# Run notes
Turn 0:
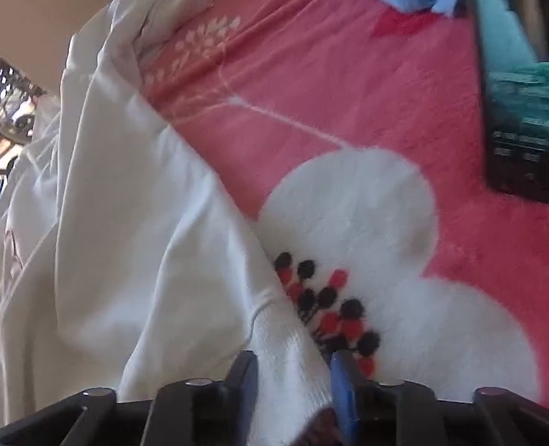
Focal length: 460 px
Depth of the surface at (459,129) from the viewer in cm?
From the lens, the surface at (459,129) is about 20.7 centimeters away.

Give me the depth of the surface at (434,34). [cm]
The camera sees the surface at (434,34) at a depth of 24.6 centimeters.

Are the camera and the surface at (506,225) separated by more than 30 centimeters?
No.

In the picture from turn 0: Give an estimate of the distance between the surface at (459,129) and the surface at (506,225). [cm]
The distance of the surface at (459,129) from the surface at (506,225) is about 5.7 centimeters.

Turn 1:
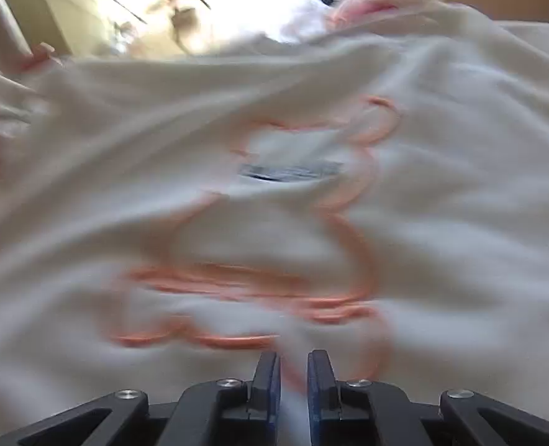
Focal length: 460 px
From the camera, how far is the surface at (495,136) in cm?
The depth of the surface at (495,136) is 23.3 centimeters.

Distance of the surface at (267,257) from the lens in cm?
From the viewpoint of this photo, the surface at (267,257) is 22.2 centimeters away.

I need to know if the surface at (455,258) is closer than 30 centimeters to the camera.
Yes.

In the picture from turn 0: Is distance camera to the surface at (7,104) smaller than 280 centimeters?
Yes.

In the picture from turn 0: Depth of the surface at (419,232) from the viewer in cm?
Along the camera's viewing axis, the surface at (419,232) is 19.6 centimeters out.

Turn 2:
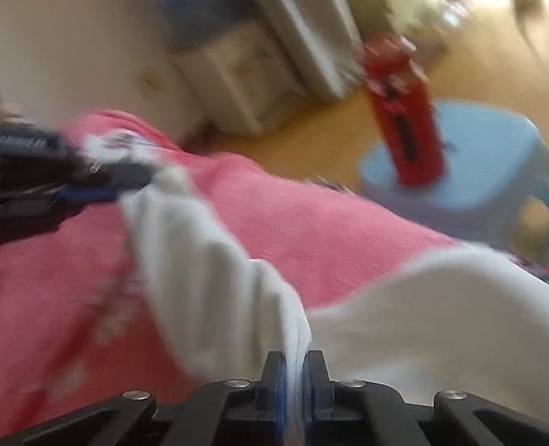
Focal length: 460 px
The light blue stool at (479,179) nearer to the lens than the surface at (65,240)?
No.

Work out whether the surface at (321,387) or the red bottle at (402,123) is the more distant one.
Between the red bottle at (402,123) and the surface at (321,387), the one that lies farther from the camera is the red bottle at (402,123).

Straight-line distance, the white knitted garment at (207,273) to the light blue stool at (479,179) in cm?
The distance separating the white knitted garment at (207,273) and the light blue stool at (479,179) is roughly 48.8 centimeters.

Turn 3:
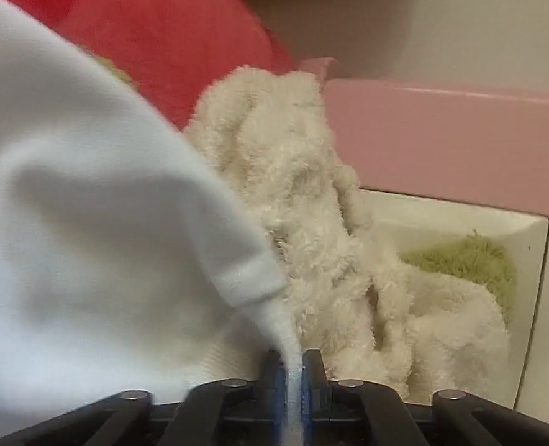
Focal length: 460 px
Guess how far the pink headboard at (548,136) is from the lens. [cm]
From where the picture was taken, the pink headboard at (548,136) is about 29.7 centimeters away.

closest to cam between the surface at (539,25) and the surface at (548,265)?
Comparing how far the surface at (539,25) and the surface at (548,265) are from the camera, the nearer is the surface at (548,265).

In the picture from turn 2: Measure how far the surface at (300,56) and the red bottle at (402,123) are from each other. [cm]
The vector from the surface at (300,56) to the red bottle at (402,123) has a length of 96.1 centimeters.

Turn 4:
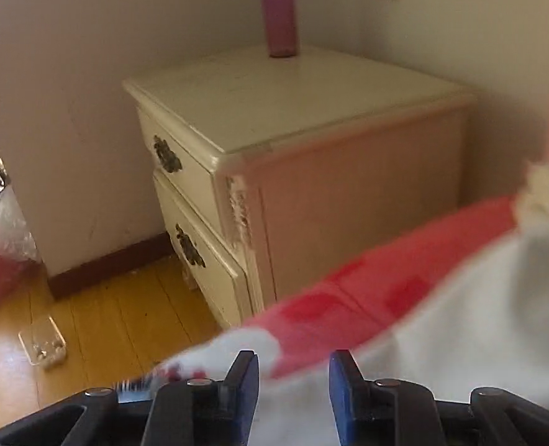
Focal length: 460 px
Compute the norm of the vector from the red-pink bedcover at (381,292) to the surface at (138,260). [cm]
Straight-line distance, the red-pink bedcover at (381,292) to the surface at (138,260): 103.4 centimeters.

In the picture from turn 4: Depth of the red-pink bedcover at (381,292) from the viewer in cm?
The camera's distance to the red-pink bedcover at (381,292) comes out to 34.3 centimeters.

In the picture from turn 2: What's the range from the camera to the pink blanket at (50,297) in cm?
The camera is separated from the pink blanket at (50,297) by 37.8 centimeters.

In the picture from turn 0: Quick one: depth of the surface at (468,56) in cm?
The surface at (468,56) sits 22.4 centimeters from the camera.

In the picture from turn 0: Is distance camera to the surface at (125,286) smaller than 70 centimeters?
Yes.

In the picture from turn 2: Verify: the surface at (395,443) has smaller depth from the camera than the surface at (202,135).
Yes.

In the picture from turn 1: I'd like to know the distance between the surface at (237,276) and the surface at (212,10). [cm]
From the surface at (237,276) to the surface at (212,10) it is 213.5 centimeters.

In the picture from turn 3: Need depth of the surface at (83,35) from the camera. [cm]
The surface at (83,35) appears at a camera distance of 21.4 centimeters.

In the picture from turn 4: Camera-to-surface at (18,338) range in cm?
The distance from the camera to the surface at (18,338) is 108.0 centimeters.

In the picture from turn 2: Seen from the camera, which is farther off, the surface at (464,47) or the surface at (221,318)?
Of the surface at (464,47) and the surface at (221,318), the more remote from the camera is the surface at (464,47).

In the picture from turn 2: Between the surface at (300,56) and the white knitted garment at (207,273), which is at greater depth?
Of the pair the surface at (300,56) and the white knitted garment at (207,273), the one farther out is the surface at (300,56).

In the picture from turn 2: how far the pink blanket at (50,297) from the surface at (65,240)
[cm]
A straight line from the pink blanket at (50,297) to the surface at (65,240) would be 8.2 centimeters long.

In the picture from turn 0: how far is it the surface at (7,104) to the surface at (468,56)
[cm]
The surface at (7,104) and the surface at (468,56) sit about 188.0 centimeters from each other.

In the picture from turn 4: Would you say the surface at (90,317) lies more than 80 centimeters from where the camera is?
Yes.

